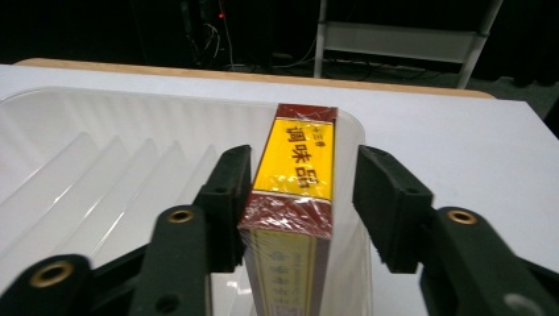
> Please report the distance between the lens and the surface at <311, 224>.
65 mm from the camera.
> Depth of the flat red-and-yellow box from the viewer?
Its depth is about 70 mm.
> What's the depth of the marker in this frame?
I don't see any marker in this image.
